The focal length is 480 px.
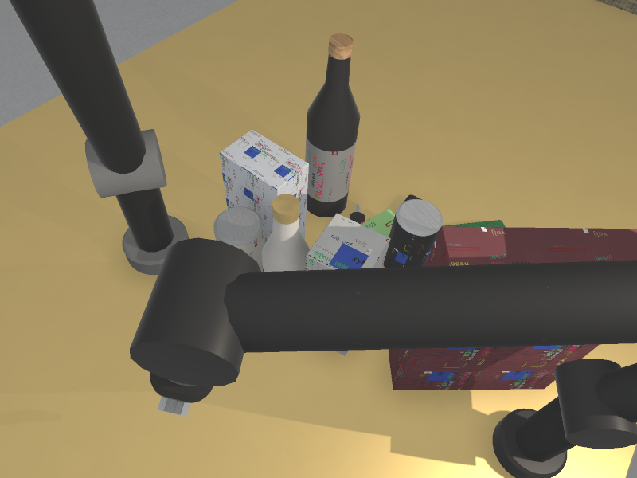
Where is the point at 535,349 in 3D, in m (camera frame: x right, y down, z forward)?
(0.246, 0.125, 0.545)

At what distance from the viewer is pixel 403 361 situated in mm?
587

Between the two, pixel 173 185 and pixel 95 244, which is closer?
pixel 95 244

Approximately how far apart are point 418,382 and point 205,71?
0.78m

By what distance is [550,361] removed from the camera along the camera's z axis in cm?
57.5

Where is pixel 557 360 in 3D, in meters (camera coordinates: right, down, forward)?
(0.286, 0.145, 0.574)

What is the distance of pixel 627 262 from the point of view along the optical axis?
271 millimetres

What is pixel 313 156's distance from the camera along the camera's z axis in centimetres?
71.6

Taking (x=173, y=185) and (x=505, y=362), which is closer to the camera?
(x=505, y=362)

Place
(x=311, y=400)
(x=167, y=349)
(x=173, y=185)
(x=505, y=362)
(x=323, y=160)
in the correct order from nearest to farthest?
(x=167, y=349)
(x=505, y=362)
(x=311, y=400)
(x=323, y=160)
(x=173, y=185)

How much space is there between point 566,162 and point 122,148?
2.646 feet

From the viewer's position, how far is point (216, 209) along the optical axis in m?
0.81

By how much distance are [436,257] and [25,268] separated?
2.015 ft

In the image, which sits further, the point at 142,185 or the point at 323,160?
the point at 323,160

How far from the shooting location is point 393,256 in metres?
0.71

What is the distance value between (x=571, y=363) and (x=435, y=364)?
151mm

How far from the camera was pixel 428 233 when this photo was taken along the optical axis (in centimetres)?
65.3

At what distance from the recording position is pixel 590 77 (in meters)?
1.11

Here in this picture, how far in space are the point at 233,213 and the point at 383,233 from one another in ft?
0.79

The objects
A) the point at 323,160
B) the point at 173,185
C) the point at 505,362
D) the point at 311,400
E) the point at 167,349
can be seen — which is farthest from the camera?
the point at 173,185

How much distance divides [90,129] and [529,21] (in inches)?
46.44

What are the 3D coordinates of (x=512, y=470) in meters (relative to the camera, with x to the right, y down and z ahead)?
(0.232, 0.277, 0.575)

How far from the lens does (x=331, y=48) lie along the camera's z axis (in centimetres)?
59.5
